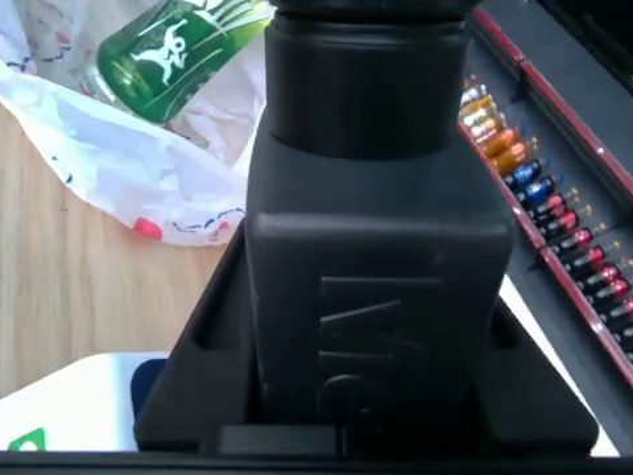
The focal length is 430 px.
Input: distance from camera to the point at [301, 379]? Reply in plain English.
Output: Approximately 6.9 cm.
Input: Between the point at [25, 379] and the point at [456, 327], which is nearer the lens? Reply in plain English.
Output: The closer one is the point at [456, 327].
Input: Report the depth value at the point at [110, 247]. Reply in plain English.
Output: It's about 24.9 cm away.
